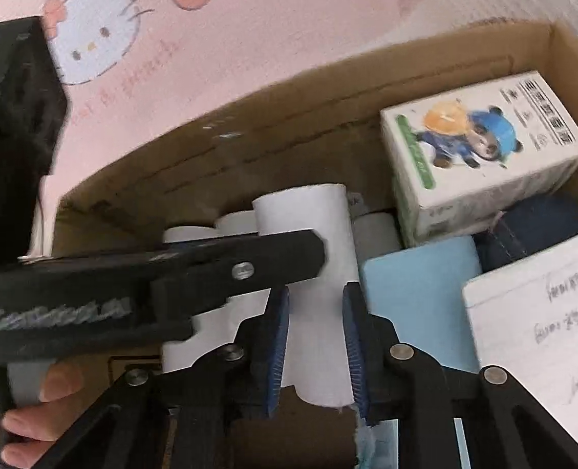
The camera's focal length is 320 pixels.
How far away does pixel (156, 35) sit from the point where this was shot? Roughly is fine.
Approximately 31 centimeters

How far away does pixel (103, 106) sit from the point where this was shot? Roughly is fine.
Approximately 38 centimeters

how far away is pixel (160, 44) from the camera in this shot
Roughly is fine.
Approximately 32 centimeters

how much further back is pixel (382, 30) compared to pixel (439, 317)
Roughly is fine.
Approximately 18 centimeters

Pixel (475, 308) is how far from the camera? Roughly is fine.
Approximately 12 centimeters

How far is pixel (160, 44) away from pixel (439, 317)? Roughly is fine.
Approximately 41 centimeters

